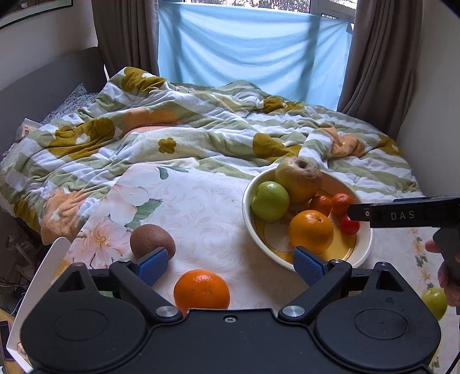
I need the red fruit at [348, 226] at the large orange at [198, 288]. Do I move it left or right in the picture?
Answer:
Left
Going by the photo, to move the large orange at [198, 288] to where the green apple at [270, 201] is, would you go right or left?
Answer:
Right
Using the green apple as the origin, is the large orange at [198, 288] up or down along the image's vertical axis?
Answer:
Down
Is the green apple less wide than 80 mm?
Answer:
Yes
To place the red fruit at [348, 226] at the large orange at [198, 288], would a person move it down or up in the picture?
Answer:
Down
